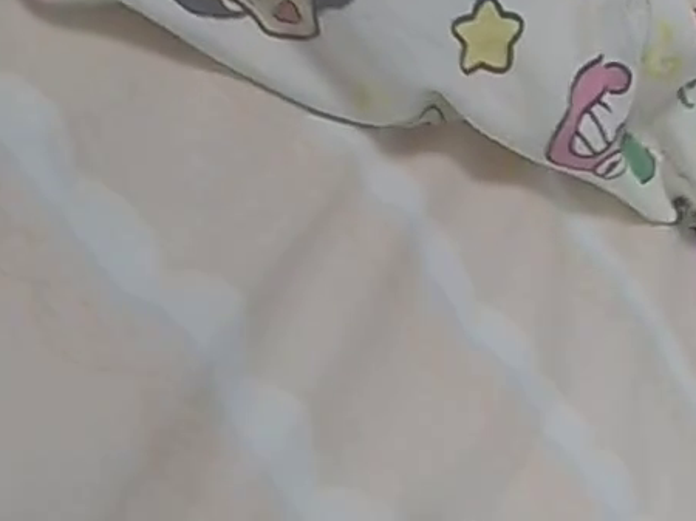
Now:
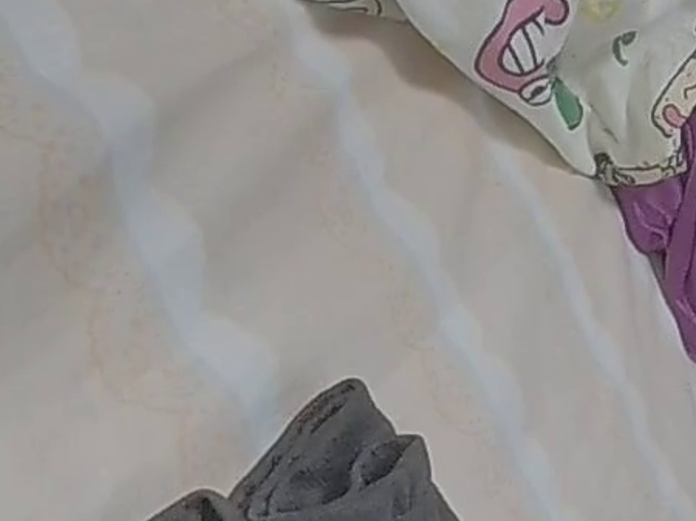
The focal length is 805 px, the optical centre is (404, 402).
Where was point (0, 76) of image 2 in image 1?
[86, 303]
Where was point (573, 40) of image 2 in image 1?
[638, 102]
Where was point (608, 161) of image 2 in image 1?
[687, 205]
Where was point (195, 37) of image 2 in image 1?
[266, 203]
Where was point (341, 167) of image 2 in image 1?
[428, 299]
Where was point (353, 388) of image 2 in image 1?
out of view
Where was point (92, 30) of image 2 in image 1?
[165, 226]
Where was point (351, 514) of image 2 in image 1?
out of view
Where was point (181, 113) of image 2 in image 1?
[267, 291]
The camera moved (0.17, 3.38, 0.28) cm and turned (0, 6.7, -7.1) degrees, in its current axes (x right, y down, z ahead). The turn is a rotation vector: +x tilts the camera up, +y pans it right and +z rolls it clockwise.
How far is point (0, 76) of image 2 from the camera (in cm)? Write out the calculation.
Match in image 1: (86, 303)
Lens distortion: too large to triangulate
Depth by eye ≈ 13.4 cm
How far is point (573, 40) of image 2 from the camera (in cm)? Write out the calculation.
Match in image 1: (638, 102)
Lens distortion: too large to triangulate
Depth by eye ≈ 27.1 cm
